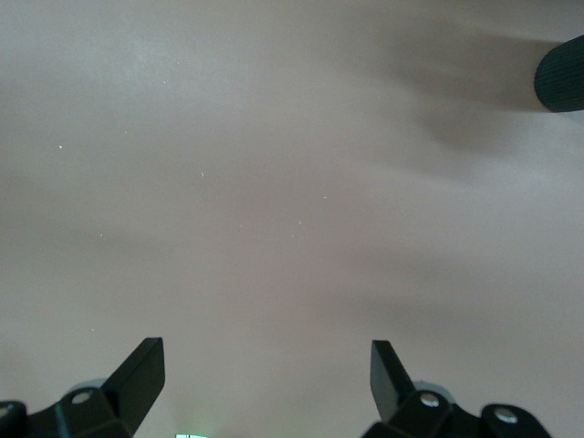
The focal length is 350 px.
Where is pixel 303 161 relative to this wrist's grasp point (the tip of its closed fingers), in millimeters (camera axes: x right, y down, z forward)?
(25, -150, 375)

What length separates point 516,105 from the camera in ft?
1.703

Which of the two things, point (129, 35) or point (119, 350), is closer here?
point (129, 35)

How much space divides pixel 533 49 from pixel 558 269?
1.128 feet

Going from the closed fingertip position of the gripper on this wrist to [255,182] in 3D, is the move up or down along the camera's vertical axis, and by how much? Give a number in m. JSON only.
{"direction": "up", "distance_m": 0.118}

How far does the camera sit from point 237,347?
1.984 ft

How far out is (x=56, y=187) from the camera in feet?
1.811

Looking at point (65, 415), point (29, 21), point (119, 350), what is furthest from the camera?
point (119, 350)

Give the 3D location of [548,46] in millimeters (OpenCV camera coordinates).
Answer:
(365, -249, 502)

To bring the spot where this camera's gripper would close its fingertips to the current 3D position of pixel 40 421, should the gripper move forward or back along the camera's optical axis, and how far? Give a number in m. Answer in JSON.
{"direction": "back", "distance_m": 0.061}

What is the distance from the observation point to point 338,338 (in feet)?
1.965

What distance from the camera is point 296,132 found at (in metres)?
0.531

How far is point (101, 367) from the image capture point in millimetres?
617

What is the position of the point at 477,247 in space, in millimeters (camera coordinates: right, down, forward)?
(294, 44, 564)

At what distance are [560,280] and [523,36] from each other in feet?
1.265

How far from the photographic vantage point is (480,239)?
1.841 ft

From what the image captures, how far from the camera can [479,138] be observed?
1.736ft

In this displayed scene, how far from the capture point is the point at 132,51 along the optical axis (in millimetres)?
510

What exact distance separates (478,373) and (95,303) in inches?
26.35

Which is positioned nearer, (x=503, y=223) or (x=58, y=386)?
(x=503, y=223)

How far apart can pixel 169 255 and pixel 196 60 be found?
11.87 inches

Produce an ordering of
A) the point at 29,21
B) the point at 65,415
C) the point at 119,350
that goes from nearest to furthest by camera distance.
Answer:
the point at 65,415 → the point at 29,21 → the point at 119,350

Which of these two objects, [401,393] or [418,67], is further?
[418,67]

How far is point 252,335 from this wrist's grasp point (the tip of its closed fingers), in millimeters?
461

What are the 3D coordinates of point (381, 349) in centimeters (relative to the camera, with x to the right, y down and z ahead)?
(3.4, 5.0, 13.7)

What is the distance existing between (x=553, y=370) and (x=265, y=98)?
0.665m

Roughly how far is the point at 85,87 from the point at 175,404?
21.67 inches
